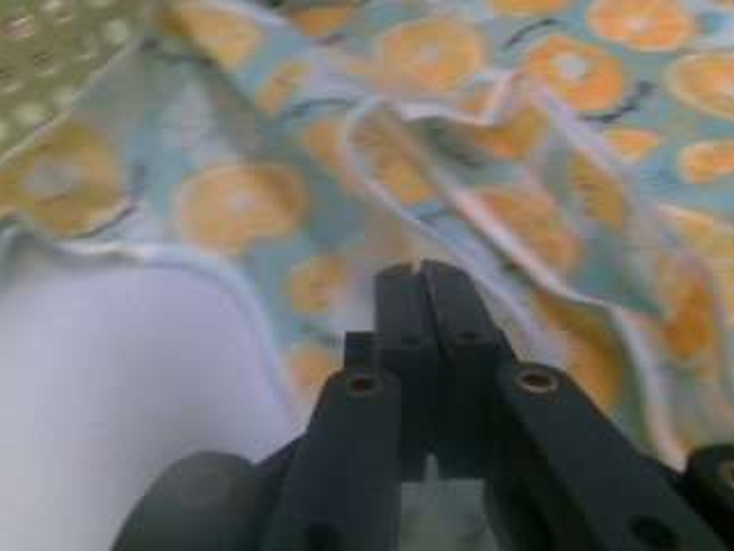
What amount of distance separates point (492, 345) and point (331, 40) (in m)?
0.204

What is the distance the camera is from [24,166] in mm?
170

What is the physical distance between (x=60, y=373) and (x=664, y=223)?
0.188 metres

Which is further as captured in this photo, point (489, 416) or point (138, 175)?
point (138, 175)

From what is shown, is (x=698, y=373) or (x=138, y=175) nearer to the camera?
(x=698, y=373)

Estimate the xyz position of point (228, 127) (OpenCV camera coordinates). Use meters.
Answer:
(-0.054, -0.057, 0.193)

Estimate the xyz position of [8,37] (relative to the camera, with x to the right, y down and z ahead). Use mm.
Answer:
(-127, -84, 176)

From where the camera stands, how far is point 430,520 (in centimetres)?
9.2

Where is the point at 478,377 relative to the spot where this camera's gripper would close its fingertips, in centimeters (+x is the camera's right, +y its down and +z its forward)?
(0.7, 0.9, -3.6)

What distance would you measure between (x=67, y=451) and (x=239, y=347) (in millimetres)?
54

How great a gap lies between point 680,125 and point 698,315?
95 mm

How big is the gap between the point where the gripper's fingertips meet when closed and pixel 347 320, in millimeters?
30

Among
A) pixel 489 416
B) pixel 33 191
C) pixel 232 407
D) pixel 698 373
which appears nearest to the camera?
pixel 489 416

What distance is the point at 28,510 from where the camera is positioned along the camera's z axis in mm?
130

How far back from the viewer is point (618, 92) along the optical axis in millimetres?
198

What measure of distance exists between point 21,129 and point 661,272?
233 mm

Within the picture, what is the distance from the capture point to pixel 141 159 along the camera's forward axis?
0.616 ft

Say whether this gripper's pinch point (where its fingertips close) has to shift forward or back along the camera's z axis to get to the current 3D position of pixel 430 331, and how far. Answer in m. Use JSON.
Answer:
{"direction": "back", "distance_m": 0.029}

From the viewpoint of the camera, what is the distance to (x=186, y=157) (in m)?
0.188

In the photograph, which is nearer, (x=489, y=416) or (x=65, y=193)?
(x=489, y=416)

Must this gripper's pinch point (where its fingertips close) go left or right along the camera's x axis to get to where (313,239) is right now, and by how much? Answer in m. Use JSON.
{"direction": "left", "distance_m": 0.028}

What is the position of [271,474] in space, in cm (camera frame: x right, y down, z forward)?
(-1.1, 2.3, 5.9)

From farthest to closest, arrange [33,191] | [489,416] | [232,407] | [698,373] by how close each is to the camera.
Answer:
[33,191], [232,407], [698,373], [489,416]

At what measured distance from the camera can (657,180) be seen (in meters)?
0.172

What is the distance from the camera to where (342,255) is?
0.156m

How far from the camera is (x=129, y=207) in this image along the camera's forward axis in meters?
0.181

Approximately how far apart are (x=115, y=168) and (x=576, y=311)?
0.167 meters
